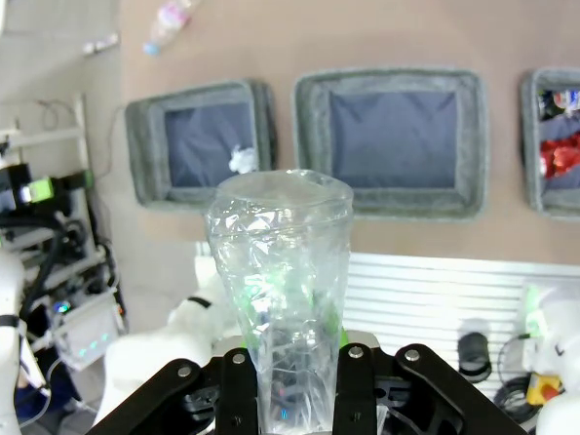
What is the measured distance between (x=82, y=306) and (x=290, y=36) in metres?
2.197

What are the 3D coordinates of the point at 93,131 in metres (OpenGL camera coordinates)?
(-1.221, 0.543, -1.955)

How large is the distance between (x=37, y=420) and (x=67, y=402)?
14.43 inches

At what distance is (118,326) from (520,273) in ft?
8.277

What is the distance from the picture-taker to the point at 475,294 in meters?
0.710

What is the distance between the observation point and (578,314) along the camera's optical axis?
0.542 m

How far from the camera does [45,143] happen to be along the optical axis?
2.030m

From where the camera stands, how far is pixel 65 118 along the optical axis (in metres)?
2.009

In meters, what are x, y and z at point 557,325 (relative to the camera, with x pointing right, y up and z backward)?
(0.547, -0.216, -0.561)

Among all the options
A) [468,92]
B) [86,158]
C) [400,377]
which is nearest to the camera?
[400,377]

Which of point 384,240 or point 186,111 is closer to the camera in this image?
point 384,240

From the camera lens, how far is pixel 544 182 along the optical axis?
0.477 m

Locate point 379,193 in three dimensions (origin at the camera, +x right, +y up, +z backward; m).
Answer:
(0.150, 0.040, -0.586)

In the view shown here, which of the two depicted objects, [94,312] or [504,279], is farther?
[94,312]

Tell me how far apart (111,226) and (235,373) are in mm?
2287

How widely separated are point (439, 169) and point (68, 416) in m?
3.168

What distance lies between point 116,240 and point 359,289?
1819 mm

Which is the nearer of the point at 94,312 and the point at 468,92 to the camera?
the point at 468,92

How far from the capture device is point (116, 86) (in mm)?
1810

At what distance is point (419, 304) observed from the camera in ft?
2.507

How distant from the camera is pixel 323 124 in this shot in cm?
58.4

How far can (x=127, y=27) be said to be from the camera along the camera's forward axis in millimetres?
675

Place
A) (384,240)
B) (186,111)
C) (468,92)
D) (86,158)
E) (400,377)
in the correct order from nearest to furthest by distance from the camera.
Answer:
1. (400,377)
2. (468,92)
3. (384,240)
4. (186,111)
5. (86,158)
